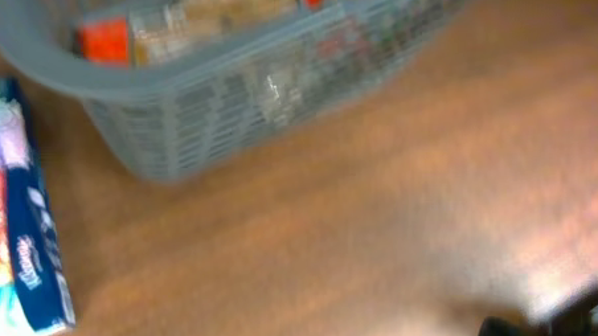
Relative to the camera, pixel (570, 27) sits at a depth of 72.1 cm.
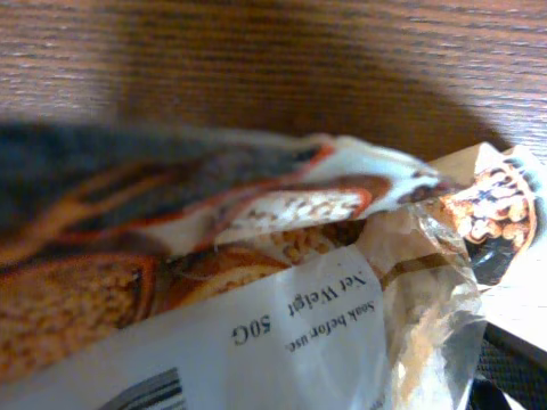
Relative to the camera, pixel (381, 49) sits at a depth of 7.8 cm.
